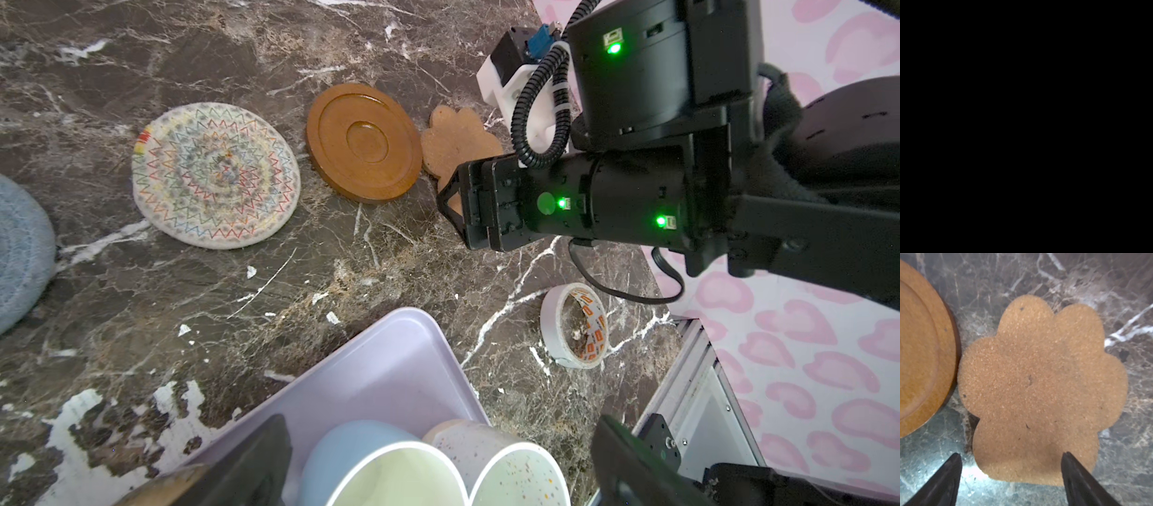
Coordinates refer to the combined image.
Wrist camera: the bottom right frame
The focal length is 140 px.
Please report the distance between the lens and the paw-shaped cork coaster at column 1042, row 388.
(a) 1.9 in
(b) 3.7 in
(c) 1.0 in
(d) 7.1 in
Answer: b
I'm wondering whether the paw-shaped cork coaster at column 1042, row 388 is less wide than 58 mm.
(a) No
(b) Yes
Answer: a
